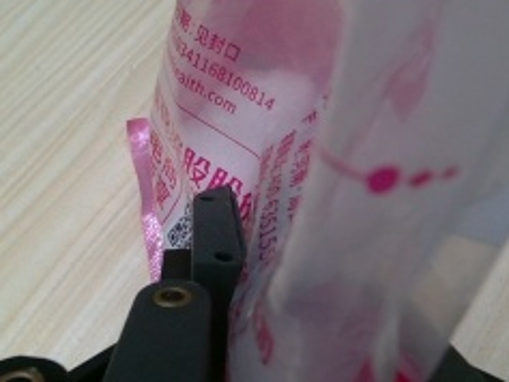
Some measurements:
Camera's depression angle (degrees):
54 degrees
